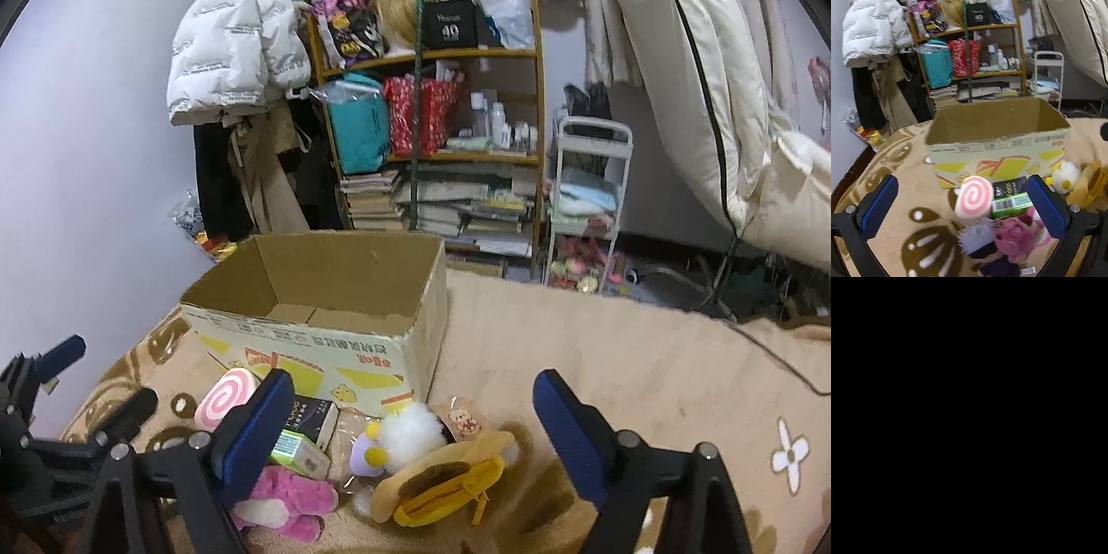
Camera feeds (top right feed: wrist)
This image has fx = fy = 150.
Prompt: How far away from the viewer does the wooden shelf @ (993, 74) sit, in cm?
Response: The camera is 93.2cm from the wooden shelf @ (993, 74).

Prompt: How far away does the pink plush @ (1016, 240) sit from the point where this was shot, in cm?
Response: The camera is 13.1cm from the pink plush @ (1016, 240).

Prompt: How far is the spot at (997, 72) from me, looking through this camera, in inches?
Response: The spot at (997, 72) sits about 37.0in away.

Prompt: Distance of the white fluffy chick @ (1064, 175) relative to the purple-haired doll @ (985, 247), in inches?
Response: That's roughly 7.1in.

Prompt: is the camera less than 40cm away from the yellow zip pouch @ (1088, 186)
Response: yes

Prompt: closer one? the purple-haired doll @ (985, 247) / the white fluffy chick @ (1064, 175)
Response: the purple-haired doll

